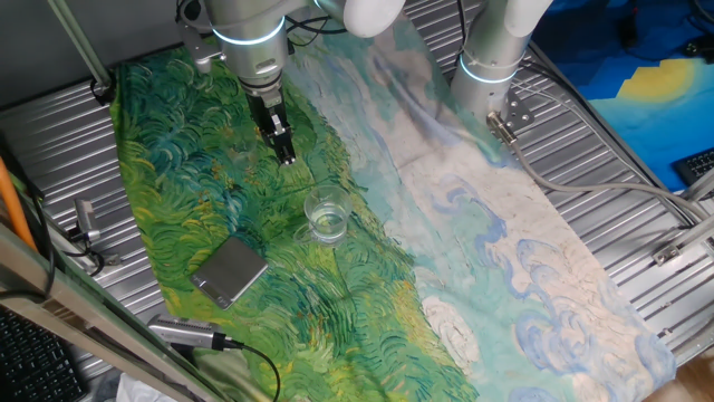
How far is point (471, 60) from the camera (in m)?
1.060
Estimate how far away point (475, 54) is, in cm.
103.8
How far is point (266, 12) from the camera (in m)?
0.650
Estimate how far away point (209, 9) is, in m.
0.648
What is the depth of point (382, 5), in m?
0.623
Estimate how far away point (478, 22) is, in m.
0.997
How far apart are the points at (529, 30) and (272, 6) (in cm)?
54.7
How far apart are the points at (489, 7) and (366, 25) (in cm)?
41.5
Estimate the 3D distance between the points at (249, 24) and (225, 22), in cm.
2.9
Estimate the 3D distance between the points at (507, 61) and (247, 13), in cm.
59.0
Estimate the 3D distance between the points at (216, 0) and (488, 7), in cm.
54.1
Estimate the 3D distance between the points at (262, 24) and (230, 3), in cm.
5.2
